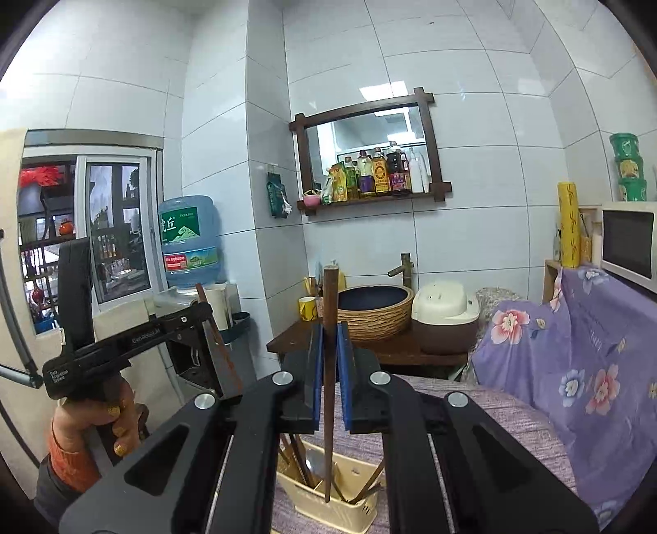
[request] What's the depth of pixel (x=197, y=373) in this frame? Measure in mm.
[reply] 972 millimeters.
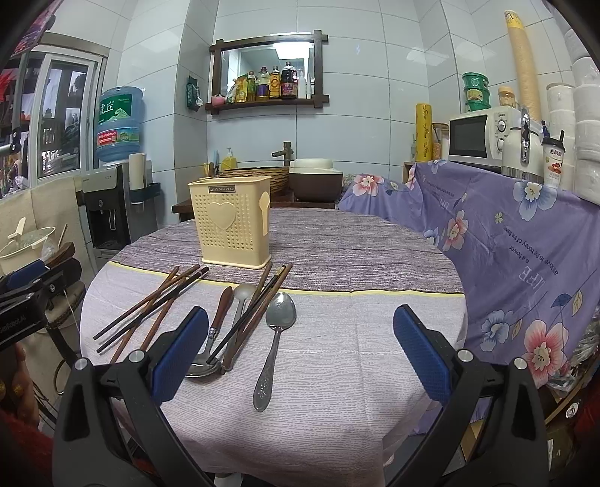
[request] What's the depth of pixel (x=220, y=397) in this frame? Measure in mm.
[reply] 162 millimeters.
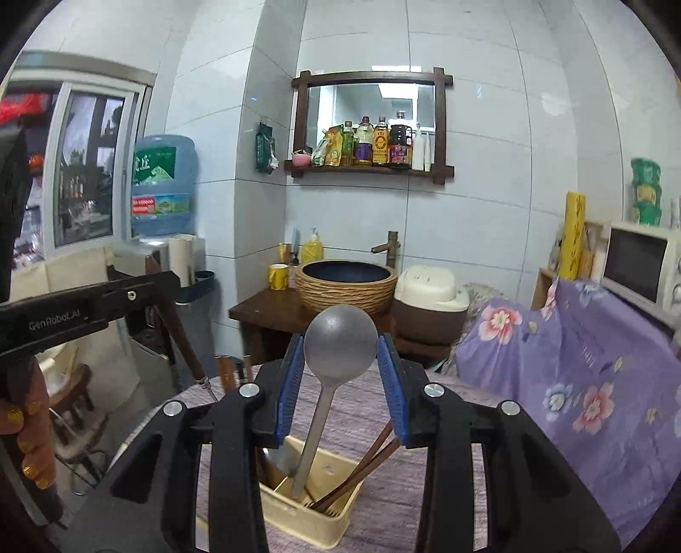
[request] What's the depth of pixel (x=295, y=410) in this frame? Measure in mm.
[reply] 459 millimeters.
